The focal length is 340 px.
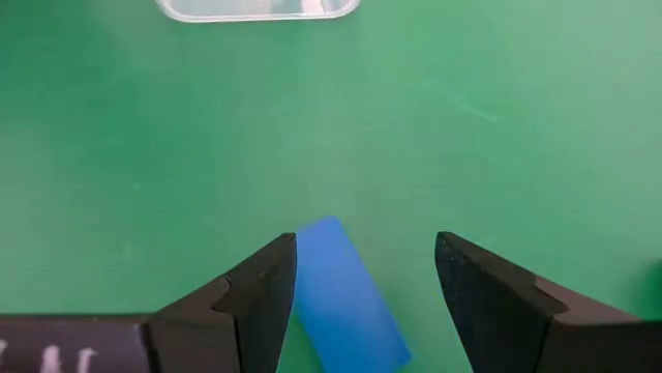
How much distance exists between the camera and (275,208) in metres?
0.153

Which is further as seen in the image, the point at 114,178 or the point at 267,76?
the point at 267,76

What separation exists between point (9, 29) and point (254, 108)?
0.148m

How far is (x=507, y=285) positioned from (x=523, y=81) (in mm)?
170

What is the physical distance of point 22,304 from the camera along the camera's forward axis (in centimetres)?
12.9

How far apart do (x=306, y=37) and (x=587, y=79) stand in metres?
0.171

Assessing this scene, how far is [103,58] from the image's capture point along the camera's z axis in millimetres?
182

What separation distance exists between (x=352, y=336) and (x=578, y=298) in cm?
7.6

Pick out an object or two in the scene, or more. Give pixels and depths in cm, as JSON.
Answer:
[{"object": "blue bar", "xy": [347, 296], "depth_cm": 12.4}]

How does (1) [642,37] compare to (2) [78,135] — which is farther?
(1) [642,37]

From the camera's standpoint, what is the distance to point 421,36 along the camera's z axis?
20.6 cm

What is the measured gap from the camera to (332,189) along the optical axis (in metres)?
0.159

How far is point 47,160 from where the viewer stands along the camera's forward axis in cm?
15.5

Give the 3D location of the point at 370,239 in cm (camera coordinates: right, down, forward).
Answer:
(1.7, 2.3, 14.9)

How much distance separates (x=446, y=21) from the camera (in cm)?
21.4

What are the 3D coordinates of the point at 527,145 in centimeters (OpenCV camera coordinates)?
(10.3, -2.2, 17.6)

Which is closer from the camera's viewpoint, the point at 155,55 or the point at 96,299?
the point at 96,299

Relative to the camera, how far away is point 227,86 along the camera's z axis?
180mm
